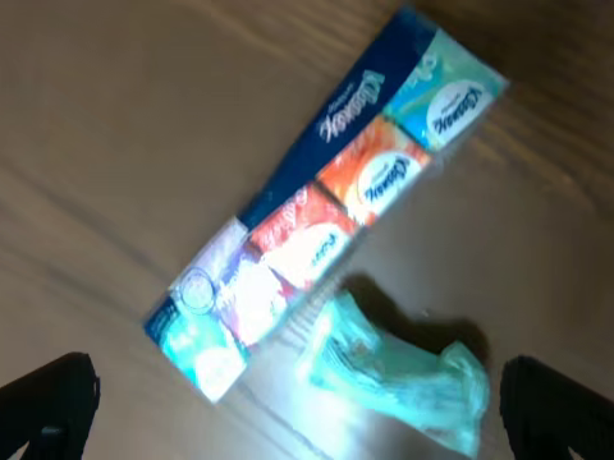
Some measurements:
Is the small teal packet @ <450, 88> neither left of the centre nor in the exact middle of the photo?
yes

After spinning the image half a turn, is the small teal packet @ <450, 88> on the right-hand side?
no

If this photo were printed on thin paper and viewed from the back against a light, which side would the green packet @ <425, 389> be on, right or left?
left

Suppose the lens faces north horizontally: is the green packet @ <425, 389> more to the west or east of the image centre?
east

